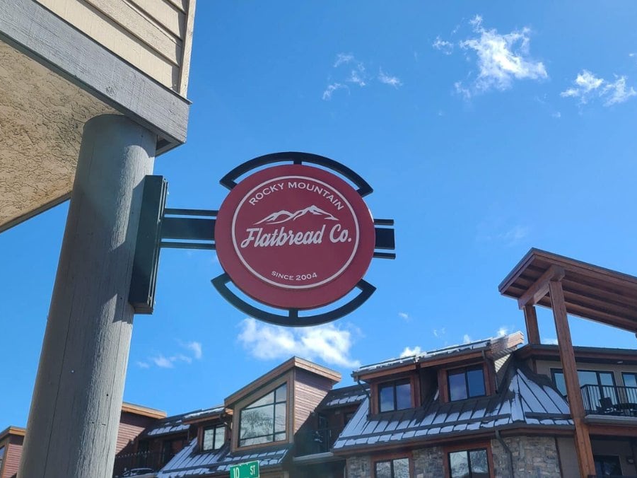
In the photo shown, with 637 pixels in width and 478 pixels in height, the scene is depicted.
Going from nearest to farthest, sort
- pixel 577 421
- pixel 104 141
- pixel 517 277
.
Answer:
pixel 104 141 → pixel 577 421 → pixel 517 277

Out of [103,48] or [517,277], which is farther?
[517,277]

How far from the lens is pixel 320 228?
402 cm

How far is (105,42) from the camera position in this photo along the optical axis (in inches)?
155

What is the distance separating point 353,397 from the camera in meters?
26.8

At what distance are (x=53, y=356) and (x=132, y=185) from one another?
1043mm

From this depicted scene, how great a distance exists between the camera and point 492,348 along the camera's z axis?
22.0 meters

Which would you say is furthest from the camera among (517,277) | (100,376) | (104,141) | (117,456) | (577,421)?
(117,456)

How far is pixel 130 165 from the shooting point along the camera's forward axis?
12.6ft

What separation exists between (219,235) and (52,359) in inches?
45.1

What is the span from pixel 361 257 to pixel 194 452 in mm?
27139

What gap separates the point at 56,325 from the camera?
336cm

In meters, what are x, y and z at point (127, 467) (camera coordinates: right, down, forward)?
(-8.60, 10.30, 30.53)

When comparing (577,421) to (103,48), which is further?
(577,421)

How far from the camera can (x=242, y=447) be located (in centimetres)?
2678

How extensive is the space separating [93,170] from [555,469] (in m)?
18.4

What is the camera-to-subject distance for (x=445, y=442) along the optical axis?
2054 centimetres

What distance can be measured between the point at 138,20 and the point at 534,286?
21.0m

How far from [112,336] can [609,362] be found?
22011 mm

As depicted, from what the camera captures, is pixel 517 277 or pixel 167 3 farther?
pixel 517 277

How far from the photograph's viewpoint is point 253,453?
26.3 meters

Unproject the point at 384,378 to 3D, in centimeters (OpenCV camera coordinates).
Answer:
(231, 492, 2392)

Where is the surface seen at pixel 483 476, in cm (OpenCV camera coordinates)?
(477, 685, 1962)
